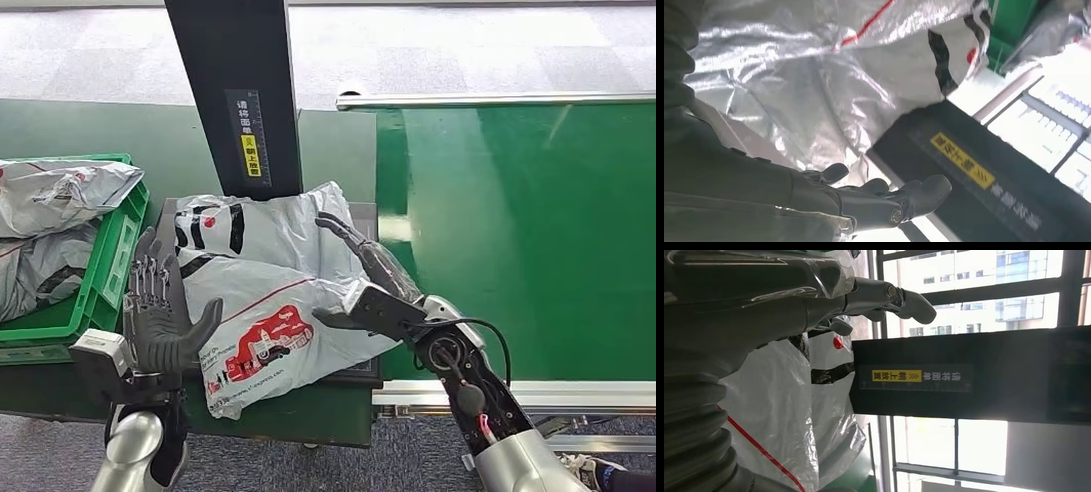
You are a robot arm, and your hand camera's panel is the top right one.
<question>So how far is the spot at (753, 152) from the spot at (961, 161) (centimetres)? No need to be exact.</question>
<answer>26 cm</answer>
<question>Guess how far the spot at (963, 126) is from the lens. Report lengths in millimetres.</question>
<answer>374 mm</answer>
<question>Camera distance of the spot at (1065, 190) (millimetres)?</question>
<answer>311 mm</answer>
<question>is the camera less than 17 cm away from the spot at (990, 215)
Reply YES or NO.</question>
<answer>NO</answer>
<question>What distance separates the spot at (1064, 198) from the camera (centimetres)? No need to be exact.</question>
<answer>31 cm</answer>
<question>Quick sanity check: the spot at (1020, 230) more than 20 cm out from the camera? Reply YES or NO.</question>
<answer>YES</answer>
